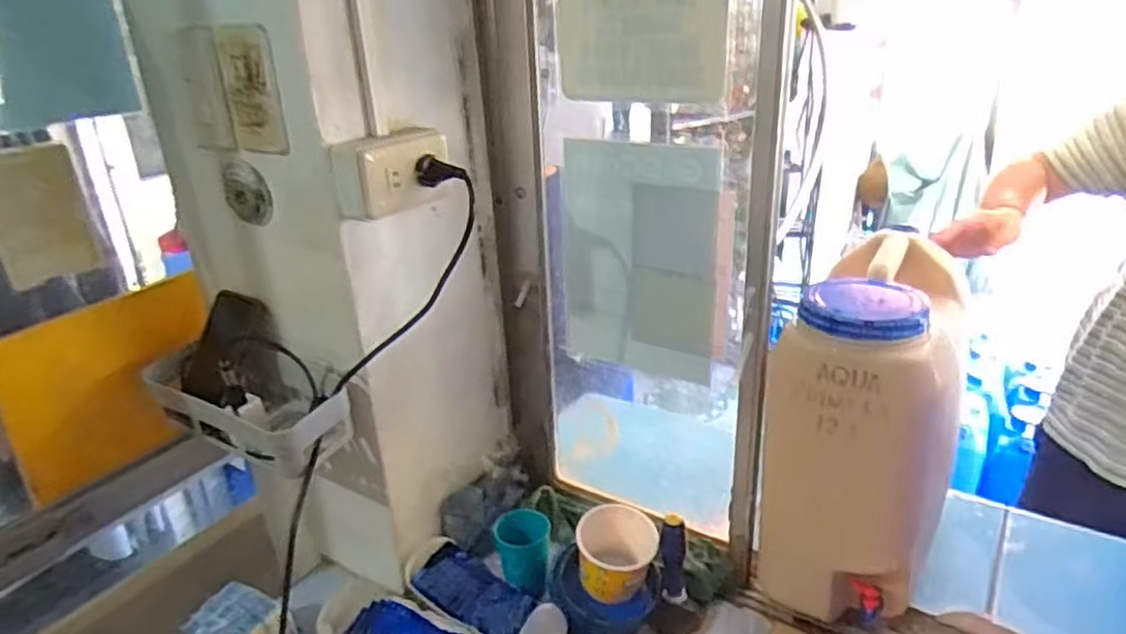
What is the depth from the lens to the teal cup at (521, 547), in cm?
93.8
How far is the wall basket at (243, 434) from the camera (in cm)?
85.2
